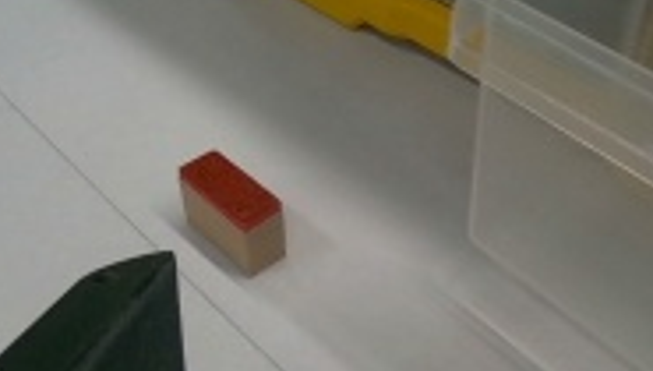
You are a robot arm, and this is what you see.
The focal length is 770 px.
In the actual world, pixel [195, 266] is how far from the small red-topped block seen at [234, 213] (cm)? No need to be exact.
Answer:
approx 3 cm
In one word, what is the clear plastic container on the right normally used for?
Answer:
Storage
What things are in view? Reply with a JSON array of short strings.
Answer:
["wooden block with a red top", "clear plastic container", "yellow object", "dark gripper finger", "white surface"]
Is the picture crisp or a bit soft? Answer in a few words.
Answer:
A bit soft and grainy
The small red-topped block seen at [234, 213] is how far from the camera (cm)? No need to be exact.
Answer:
That's 23 cm.
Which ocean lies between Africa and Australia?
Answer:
The Indian Ocean
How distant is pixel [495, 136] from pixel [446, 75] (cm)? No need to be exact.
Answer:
My estimate is 14 cm.
